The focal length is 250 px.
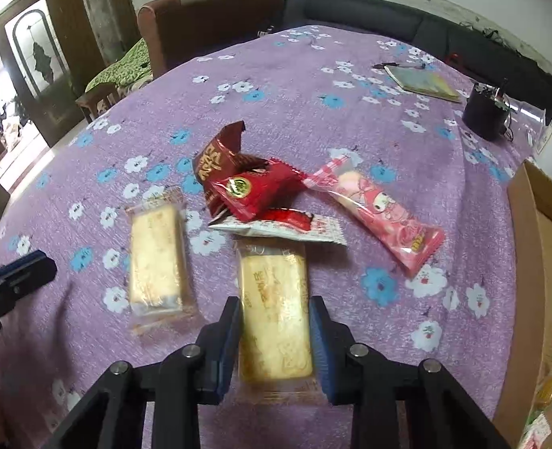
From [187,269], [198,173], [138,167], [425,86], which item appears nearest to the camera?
[187,269]

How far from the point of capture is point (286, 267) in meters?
0.13

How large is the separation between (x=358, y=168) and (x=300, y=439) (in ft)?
0.60

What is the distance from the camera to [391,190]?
16.7 cm

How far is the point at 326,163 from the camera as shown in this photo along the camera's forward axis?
185 millimetres

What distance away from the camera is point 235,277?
0.14 m

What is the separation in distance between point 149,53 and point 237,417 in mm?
1481

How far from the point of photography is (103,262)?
5.68 inches

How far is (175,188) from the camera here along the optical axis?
17.8 cm

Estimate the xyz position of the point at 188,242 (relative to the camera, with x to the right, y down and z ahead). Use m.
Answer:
(-0.056, 0.011, 0.151)

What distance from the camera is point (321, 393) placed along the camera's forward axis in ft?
0.32

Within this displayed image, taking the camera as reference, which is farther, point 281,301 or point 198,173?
point 198,173

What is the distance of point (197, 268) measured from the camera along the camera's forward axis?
141 mm

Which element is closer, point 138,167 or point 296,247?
point 296,247

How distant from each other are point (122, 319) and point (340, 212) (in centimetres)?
15.7

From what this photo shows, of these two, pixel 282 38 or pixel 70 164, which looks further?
pixel 282 38

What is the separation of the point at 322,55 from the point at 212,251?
374 mm

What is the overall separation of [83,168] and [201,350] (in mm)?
249

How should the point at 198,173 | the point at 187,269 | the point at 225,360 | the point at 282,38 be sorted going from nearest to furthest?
the point at 225,360
the point at 187,269
the point at 198,173
the point at 282,38

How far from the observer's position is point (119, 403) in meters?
0.04

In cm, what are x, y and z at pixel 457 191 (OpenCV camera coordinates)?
(14.4, -2.8, 15.6)

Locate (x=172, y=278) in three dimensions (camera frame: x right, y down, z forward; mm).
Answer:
(-58, 29, 126)

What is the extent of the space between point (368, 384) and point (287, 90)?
282 millimetres
